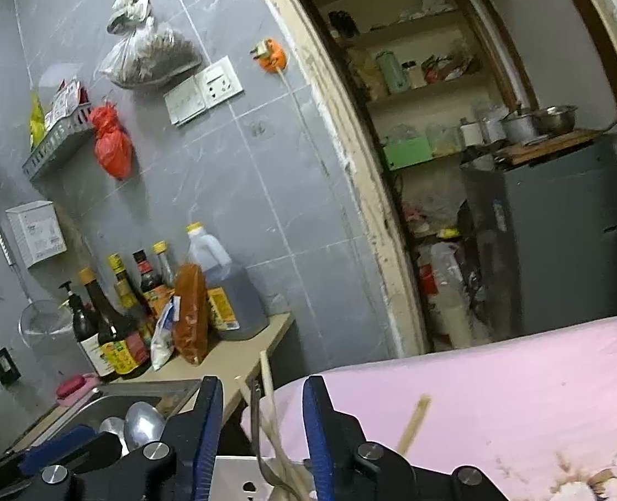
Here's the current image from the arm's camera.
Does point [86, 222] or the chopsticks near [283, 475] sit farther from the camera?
point [86, 222]
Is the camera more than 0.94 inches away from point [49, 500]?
yep
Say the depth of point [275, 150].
24.9 inches
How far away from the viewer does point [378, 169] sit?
26.5 inches
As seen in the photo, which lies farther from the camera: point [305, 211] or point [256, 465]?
point [305, 211]
